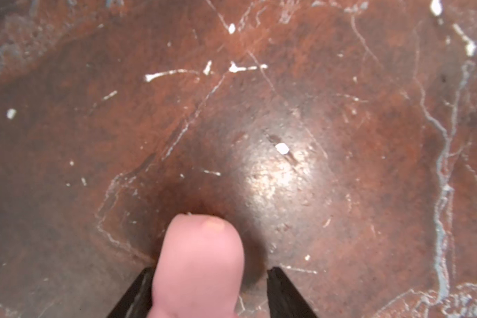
**Question:** How far should the hand move laterally to line up with the pink pig seen at (180, 307), in centimetres? Roughly is fine.
**Answer:** left 1

